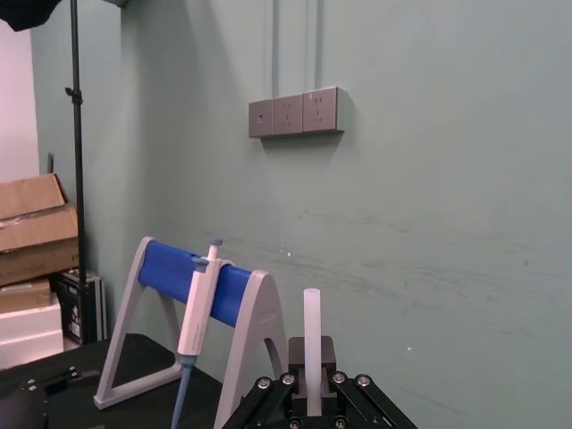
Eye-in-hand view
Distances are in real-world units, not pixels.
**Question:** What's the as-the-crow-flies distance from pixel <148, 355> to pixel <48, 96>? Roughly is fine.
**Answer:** The distance is about 1881 millimetres.

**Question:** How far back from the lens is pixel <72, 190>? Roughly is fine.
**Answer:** That's 1801 millimetres.

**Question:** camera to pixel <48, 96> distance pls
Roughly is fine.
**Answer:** Approximately 1950 millimetres.

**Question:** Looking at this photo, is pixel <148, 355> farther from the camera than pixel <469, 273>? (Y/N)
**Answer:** Y

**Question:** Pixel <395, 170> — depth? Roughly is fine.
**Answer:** I'd estimate 679 millimetres.

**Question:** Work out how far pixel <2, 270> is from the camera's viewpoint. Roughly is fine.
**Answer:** Close to 1470 millimetres.

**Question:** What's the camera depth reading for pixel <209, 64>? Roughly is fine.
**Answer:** I'd estimate 1018 millimetres.

